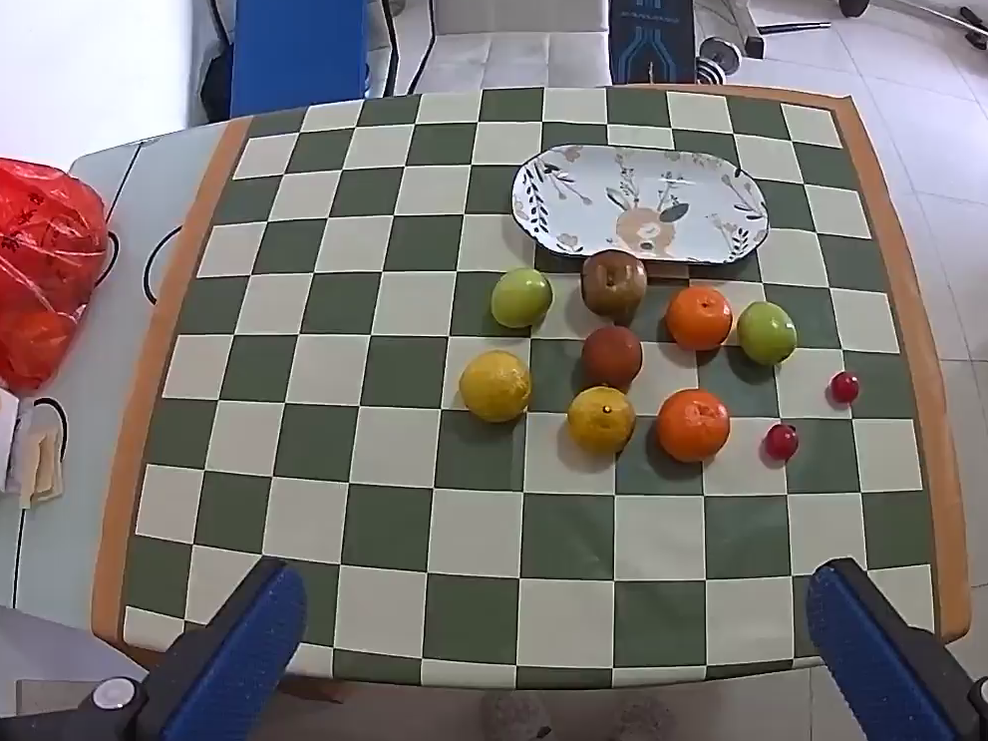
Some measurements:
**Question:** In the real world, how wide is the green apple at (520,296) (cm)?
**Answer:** 5.6

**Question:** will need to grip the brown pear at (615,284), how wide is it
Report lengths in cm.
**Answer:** 6.1

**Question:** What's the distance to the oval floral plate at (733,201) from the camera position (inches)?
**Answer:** 25.6

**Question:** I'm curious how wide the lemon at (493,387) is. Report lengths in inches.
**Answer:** 2.6

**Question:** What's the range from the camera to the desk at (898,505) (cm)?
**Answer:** 52.7

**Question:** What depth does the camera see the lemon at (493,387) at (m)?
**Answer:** 0.532

